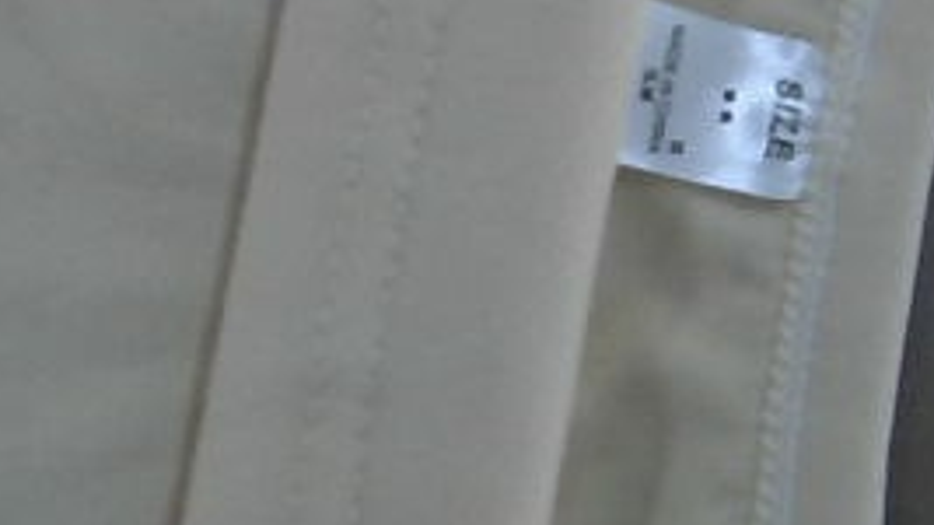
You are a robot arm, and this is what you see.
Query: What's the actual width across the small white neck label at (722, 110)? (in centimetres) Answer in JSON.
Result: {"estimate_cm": 2.4}
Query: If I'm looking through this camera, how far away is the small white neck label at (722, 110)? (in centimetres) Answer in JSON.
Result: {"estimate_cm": 20.1}
